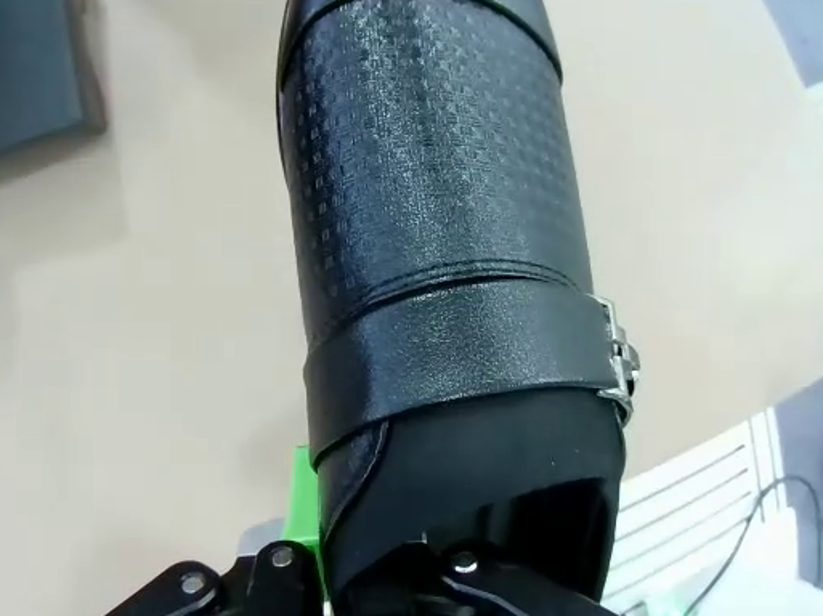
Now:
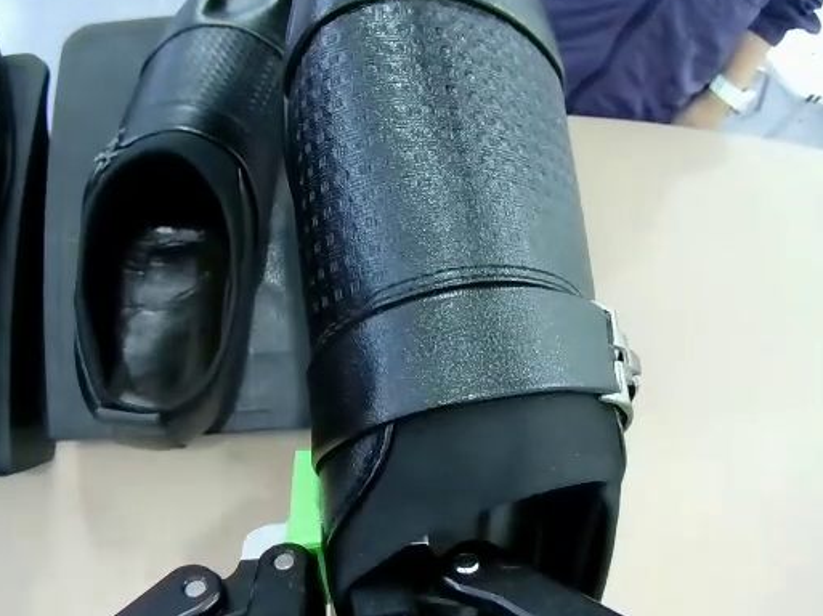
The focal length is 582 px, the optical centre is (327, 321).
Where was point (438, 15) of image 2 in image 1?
moved
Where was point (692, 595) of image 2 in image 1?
hidden
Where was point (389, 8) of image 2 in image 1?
moved
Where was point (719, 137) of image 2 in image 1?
out of view
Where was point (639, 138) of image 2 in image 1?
out of view
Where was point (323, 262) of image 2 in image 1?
on the gripper
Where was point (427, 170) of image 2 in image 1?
moved
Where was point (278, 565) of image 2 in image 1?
on the gripper
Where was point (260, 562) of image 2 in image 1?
on the gripper
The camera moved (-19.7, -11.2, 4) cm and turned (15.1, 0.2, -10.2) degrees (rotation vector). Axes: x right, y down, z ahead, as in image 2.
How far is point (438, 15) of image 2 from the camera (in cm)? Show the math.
In image 1: it moved, so can't triangulate
Estimated depth ≈ 11.1 cm
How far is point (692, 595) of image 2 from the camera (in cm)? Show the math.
In image 1: hidden, so can't triangulate
Estimated depth ≈ 34.4 cm
